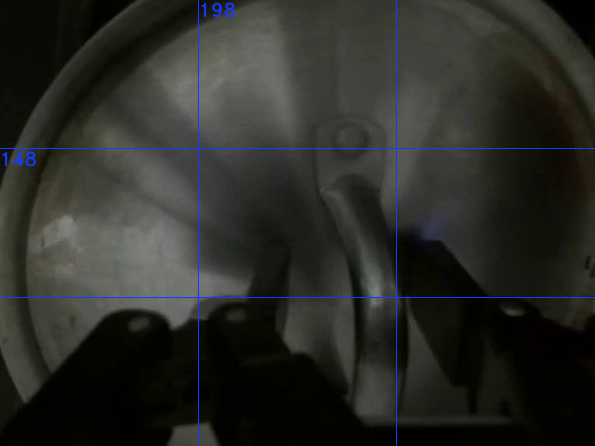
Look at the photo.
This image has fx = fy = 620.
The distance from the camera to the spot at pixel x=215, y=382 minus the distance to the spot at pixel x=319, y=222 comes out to -62 millimeters.
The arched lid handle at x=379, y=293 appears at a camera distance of 156 millimeters.
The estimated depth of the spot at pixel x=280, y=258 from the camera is 165 millimeters.
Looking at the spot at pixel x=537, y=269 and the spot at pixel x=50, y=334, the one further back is the spot at pixel x=537, y=269.
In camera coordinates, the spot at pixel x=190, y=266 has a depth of 178 millimeters.
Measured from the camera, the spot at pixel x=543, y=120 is 194 millimeters away.
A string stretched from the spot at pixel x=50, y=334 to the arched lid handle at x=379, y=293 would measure 98 millimeters.
